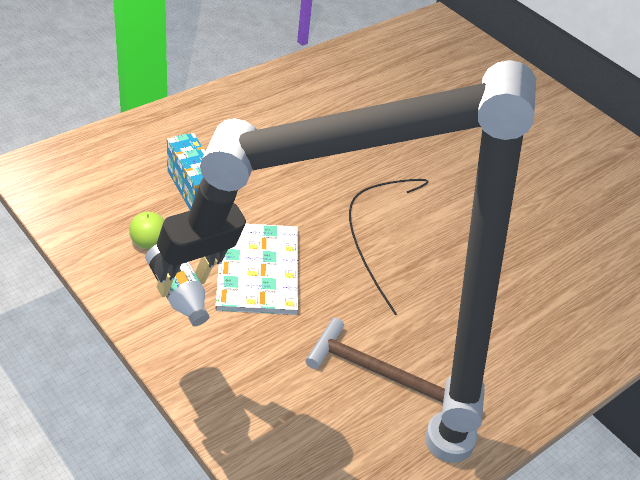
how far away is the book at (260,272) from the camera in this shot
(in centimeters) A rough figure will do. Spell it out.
One hundred seventy-seven centimetres.
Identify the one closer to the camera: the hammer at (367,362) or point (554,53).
The hammer at (367,362).
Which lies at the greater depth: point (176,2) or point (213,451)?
Point (176,2).
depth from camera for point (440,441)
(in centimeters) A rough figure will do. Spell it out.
One hundred fifty-two centimetres.
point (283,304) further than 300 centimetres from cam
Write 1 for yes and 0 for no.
0
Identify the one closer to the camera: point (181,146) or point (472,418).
Point (472,418).
